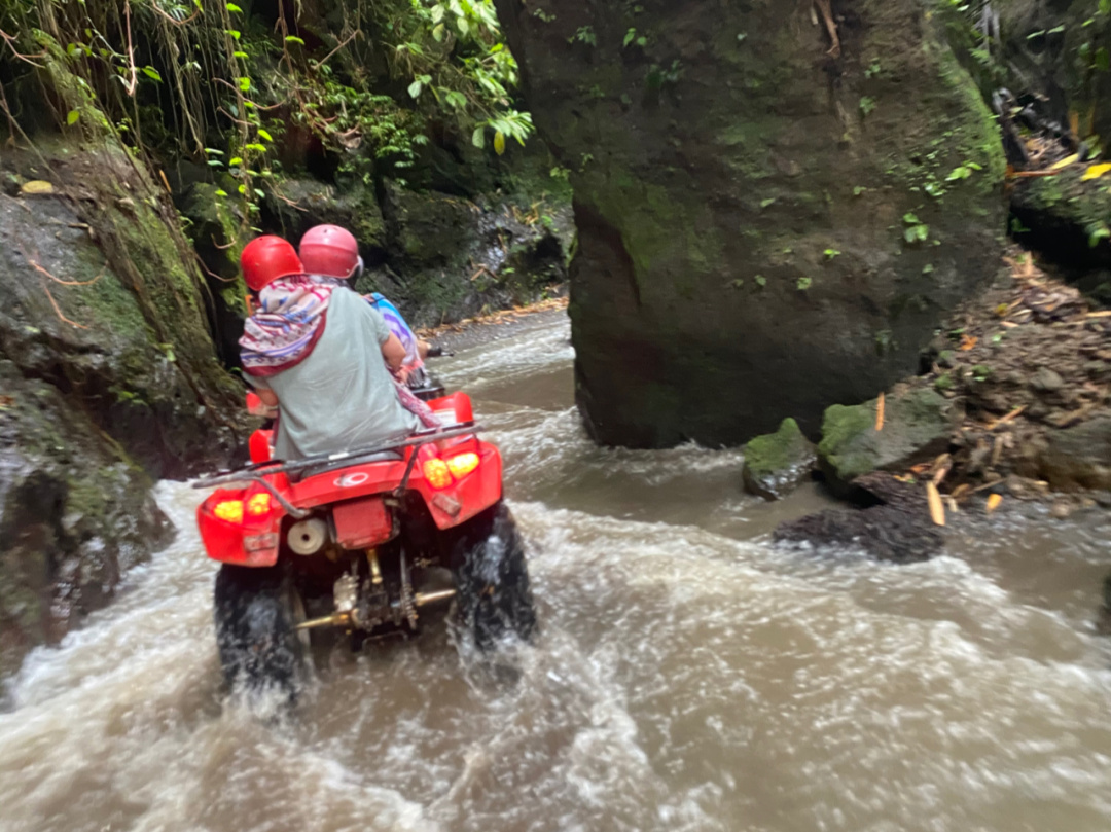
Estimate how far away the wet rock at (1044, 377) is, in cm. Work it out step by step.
Endpoints: (1029, 382), (1064, 382)
Physical size ≈ 17.7 cm
Size in the image = 1064 - 1029 = 35 px
Focal length ≈ 700 px
Distance = focal length · physical size / size in the image = 700 · 17.7 / 35 = 354.0 cm
